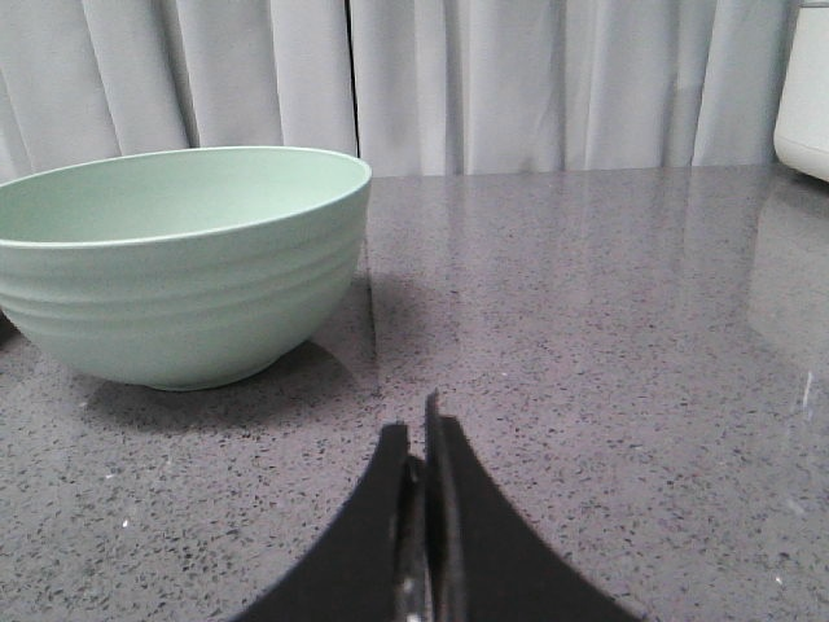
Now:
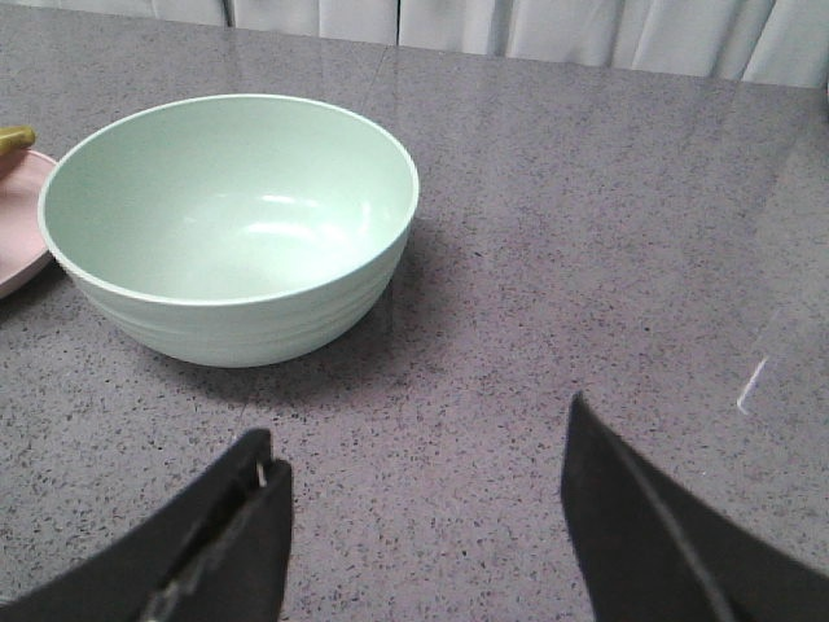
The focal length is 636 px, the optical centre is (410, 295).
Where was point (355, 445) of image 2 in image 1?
[321, 453]
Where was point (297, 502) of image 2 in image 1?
[244, 515]
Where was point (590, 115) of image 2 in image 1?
[552, 198]
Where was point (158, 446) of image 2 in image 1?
[71, 480]
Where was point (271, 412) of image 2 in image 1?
[216, 435]
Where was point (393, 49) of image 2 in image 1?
hidden
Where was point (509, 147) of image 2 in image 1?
[476, 223]
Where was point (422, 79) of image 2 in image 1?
[385, 193]
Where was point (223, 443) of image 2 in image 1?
[153, 469]
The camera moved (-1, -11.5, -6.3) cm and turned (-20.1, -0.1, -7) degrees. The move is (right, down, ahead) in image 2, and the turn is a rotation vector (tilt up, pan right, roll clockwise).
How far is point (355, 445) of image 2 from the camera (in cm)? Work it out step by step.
Match in image 1: (321, 453)
Lens distortion: small
Corrected for the turn = (321, 453) rotated by (20.1, 0.1, 7) degrees = (319, 215)
Shift in y = 215 - 445 = -230 px
Pixels from centre = 215 - 295 = -80 px
Depth = (focal length · move down - pixels from centre · move ahead) / shift = (636 · (-11.5) - (-80) · (-6.3)) / (-230) = (-7314 - 504) / (-230) = -7818 / (-230) = 34.0 cm
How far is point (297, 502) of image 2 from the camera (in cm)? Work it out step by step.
Match in image 1: (244, 515)
Lens distortion: small
Corrected for the turn = (244, 515) rotated by (20.1, 0.1, 7) degrees = (242, 264)
Shift in y = 264 - 502 = -238 px
Pixels from centre = 264 - 295 = -31 px
Depth = (focal length · move down - pixels from centre · move ahead) / shift = (636 · (-11.5) - (-31) · (-6.3)) / (-238) = (-7314 - 195.3) / (-238) = -7509.3 / (-238) = 31.6 cm
